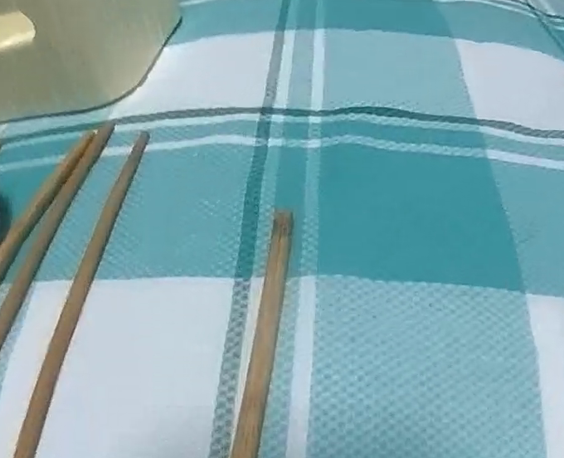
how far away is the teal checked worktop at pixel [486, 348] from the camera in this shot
roughly 146 millimetres
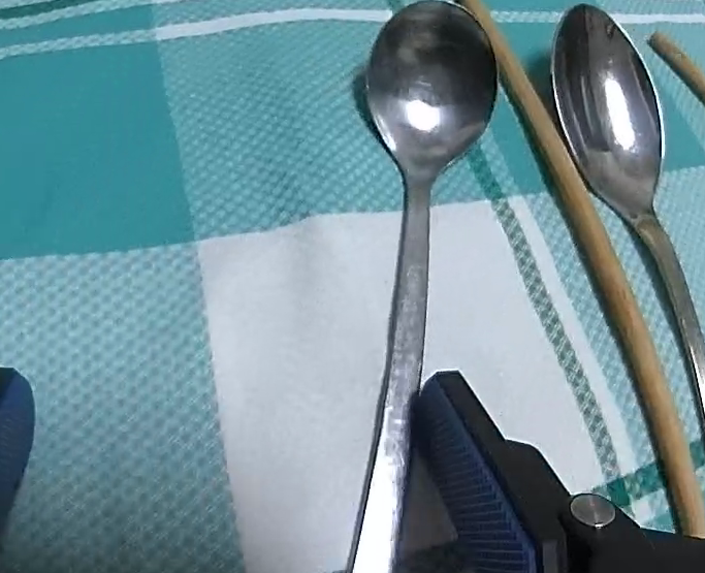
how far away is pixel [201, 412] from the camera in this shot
roughly 117 millimetres
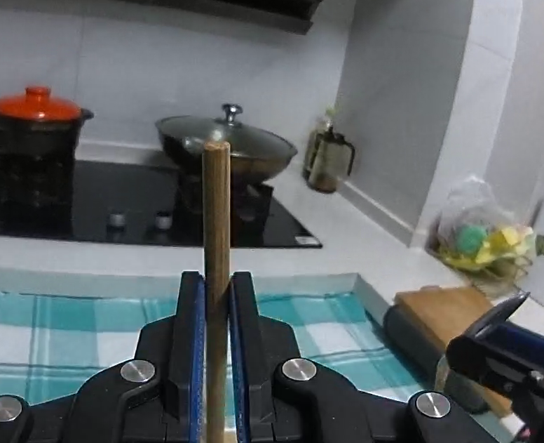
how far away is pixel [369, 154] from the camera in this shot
roughly 1162 millimetres
